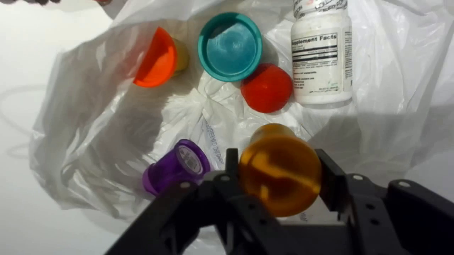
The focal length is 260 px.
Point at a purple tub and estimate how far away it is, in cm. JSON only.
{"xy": [173, 166], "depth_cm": 25.4}
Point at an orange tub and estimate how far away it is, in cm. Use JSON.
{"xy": [280, 173], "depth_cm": 14.6}
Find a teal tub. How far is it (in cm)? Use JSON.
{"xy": [230, 45], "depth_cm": 20.3}
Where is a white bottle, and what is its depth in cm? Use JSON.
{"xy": [321, 60], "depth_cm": 19.6}
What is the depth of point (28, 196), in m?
0.365
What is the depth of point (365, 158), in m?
0.247
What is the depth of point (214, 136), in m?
0.274
